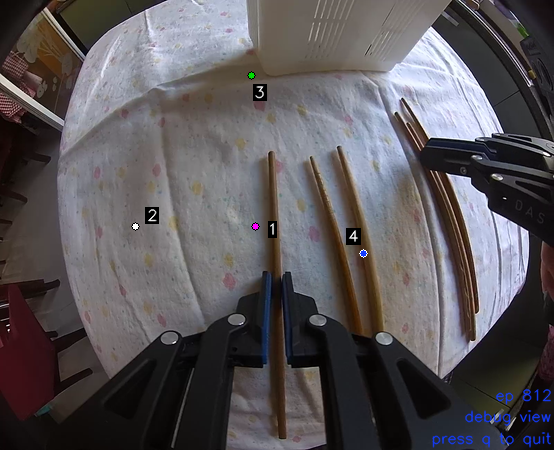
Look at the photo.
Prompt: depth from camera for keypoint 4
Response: About 13.0 cm from the camera.

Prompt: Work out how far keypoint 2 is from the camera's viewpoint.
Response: 12.5 cm, roughly.

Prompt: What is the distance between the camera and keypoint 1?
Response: Around 13.0 cm.

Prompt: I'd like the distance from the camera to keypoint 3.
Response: The camera is 13.6 cm from keypoint 3.

